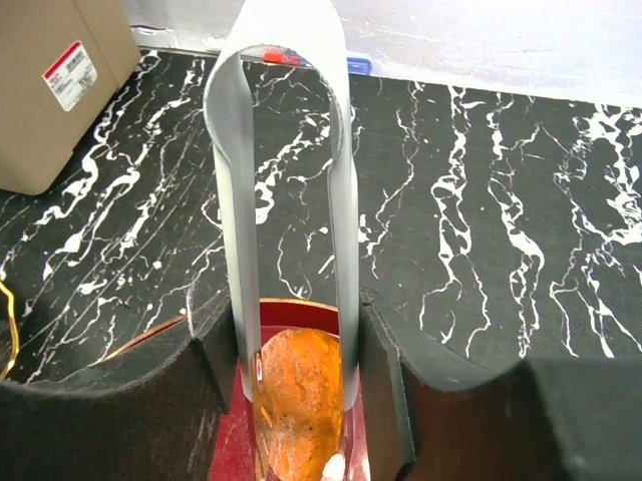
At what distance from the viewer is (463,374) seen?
7.1 cm

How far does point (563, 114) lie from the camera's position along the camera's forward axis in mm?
409

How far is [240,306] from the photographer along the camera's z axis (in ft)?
0.377

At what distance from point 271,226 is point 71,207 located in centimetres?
18.2

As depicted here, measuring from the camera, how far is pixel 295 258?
344 millimetres

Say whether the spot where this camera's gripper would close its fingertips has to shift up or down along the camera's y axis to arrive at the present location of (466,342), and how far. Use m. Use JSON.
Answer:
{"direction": "down", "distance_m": 0.052}

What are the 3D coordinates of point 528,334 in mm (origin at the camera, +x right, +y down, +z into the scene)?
(145, 66, 302)

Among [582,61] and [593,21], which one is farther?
[582,61]

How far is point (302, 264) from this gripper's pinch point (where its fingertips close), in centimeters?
19.2

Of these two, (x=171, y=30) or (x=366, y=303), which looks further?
(x=171, y=30)

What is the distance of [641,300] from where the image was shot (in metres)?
0.310

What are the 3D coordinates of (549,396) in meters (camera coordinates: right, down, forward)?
(0.018, 0.012, 0.033)

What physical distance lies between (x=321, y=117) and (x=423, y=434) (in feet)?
1.288

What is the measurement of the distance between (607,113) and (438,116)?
15.7 centimetres

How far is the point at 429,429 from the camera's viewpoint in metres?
0.057

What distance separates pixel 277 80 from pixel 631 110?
1.132 ft

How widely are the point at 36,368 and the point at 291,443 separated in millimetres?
195

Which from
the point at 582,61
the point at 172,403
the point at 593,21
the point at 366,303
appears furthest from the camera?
the point at 582,61

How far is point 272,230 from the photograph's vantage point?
359 millimetres

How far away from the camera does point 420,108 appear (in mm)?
423

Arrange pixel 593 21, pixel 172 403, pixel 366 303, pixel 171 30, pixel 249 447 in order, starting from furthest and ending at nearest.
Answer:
1. pixel 171 30
2. pixel 593 21
3. pixel 249 447
4. pixel 366 303
5. pixel 172 403

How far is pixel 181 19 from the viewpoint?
0.490 metres

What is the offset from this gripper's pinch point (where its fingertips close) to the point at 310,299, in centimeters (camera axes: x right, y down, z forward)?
(0.0, 2.5, 17.6)

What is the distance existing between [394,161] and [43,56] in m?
0.303

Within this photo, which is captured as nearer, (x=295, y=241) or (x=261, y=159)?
(x=295, y=241)

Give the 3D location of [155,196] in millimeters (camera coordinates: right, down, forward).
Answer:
(-146, -38, 384)

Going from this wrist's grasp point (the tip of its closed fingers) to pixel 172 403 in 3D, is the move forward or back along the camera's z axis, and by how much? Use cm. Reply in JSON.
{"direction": "back", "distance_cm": 7.4}
